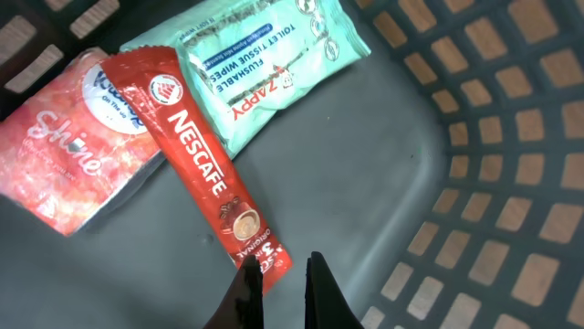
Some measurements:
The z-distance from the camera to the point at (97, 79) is 5 in.
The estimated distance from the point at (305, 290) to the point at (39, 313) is 7 in.
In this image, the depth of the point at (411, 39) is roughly 8 in.
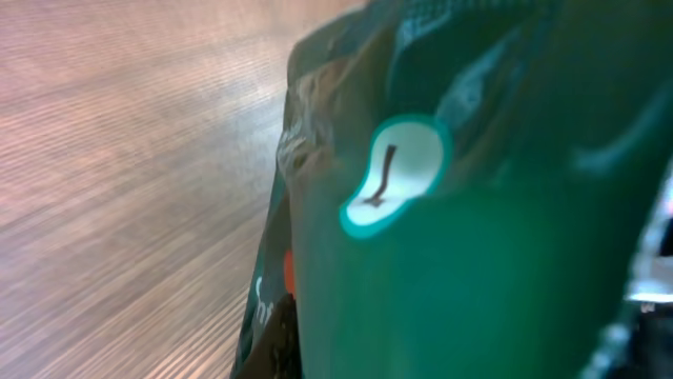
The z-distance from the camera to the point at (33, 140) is 8 in.
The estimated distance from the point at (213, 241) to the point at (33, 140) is 5 in.
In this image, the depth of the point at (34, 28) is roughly 8 in.
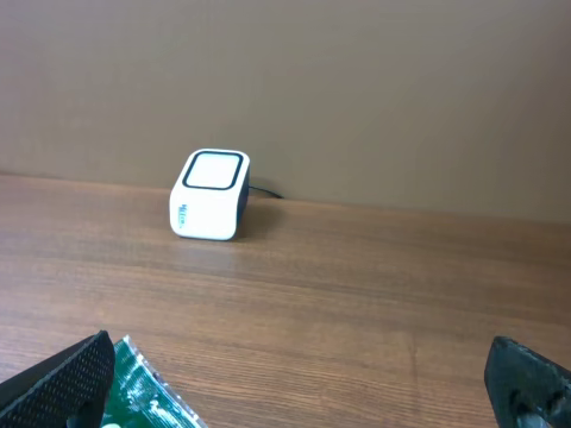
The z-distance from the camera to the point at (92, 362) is 3 in.
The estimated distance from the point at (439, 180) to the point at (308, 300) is 12 in.
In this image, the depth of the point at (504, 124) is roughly 21 in.
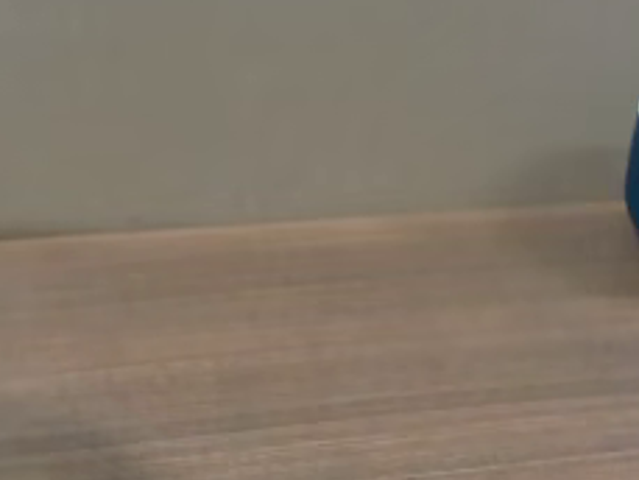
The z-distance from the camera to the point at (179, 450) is 16 in.
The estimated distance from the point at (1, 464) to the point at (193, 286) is 7 in.
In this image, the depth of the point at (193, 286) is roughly 22 in.
